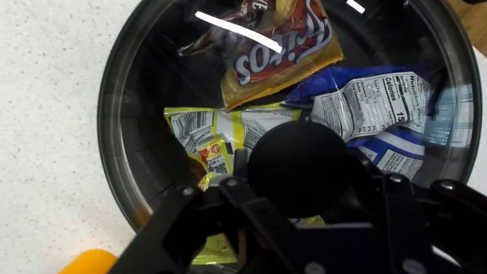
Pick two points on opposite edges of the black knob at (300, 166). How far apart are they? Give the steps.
True size ≈ 5.3 cm
Edges: (261, 138), (341, 196)
Size in the image = √((341 - 261)² + (196 - 138)²) = 99 px
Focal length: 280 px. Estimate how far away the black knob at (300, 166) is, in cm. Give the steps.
Distance from the camera = focal length × true size / size in the image = 280 × 5.3 / 99 = 15.0 cm
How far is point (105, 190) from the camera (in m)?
0.292
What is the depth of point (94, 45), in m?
0.261
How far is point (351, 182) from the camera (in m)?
0.152
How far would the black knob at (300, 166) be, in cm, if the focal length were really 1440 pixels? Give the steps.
Distance from the camera = focal length × true size / size in the image = 1440 × 5.3 / 99 = 77.1 cm
